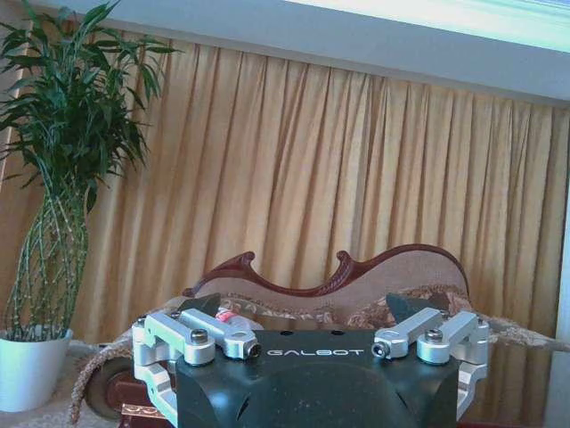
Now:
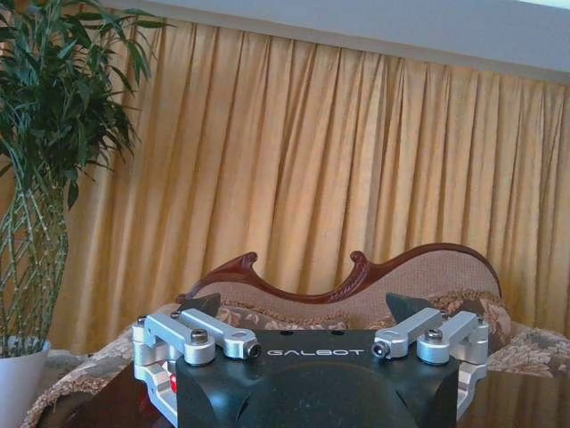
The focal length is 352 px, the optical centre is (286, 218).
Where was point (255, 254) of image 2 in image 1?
[252, 253]
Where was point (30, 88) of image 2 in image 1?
[61, 110]
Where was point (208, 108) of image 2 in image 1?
[210, 121]
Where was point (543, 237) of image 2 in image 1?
[511, 239]
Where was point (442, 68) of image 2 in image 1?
[421, 86]
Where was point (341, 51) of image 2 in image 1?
[331, 70]
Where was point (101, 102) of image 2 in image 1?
[119, 119]
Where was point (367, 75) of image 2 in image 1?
[354, 92]
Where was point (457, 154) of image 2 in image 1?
[434, 164]
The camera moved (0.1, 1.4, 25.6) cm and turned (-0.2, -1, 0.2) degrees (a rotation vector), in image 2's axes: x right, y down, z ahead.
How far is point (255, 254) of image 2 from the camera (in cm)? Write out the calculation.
Same point in image 1: (252, 253)
Lens distortion: small
Corrected for the turn = (252, 253) rotated by (0.2, 1, -0.2) degrees = (258, 252)
Parallax in x = 258 - 255 = 3 px, too small to triangulate
Depth by eye ≈ 183.4 cm
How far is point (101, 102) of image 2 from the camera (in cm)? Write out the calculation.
Same point in image 1: (119, 119)
Lens distortion: small
Corrected for the turn = (119, 119) rotated by (0.2, 1, -0.2) degrees = (126, 119)
Parallax in x = 126 - 101 = 25 px
Pixels from centre = 126 - 286 = -160 px
Depth = (focal length * move right - pixels from centre * move ahead) / parallax = (352 * 0.1 - (-160) * 25.6) / 25 = (35.2 - (-4096)) / 25 = 4131.2 / 25 = 165.2 cm
